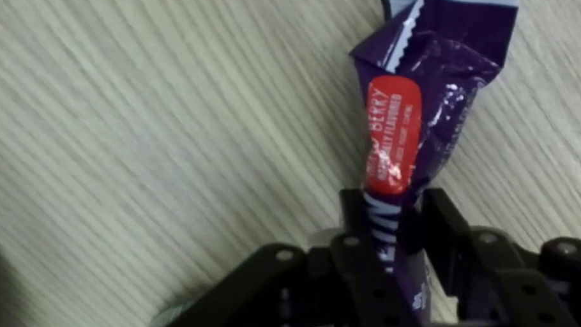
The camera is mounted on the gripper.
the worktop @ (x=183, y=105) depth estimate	7 inches
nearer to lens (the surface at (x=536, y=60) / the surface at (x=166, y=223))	the surface at (x=536, y=60)
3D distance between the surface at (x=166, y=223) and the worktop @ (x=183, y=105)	2 inches
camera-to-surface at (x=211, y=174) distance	7 inches
